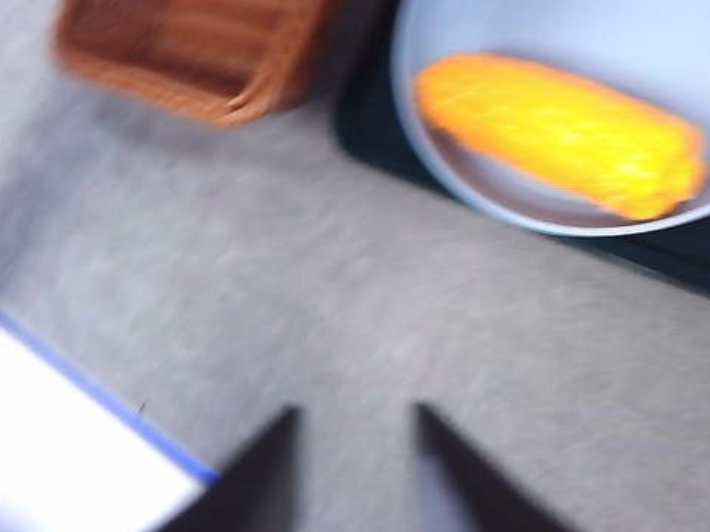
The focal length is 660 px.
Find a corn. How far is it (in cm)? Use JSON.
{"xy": [559, 135], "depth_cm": 26.8}
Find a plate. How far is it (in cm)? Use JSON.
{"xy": [666, 3], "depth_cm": 29.8}
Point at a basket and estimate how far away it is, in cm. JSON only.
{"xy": [210, 3], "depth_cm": 43.2}
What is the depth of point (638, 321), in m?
0.28
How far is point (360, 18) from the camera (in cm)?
38.5
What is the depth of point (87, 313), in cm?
44.1
